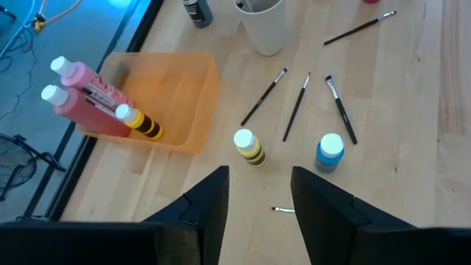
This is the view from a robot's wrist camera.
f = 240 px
What distance is the blue bottle located at x=329, y=151 from the camera at? 286 millimeters
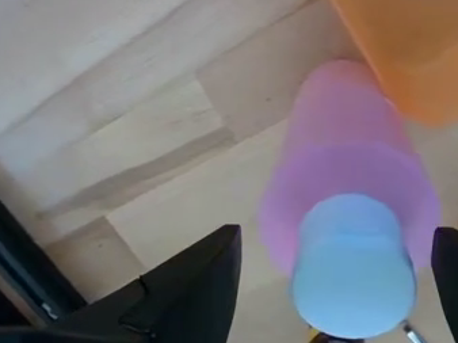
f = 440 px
What distance is the brighter pink bottle from the camera at? 101 millimeters
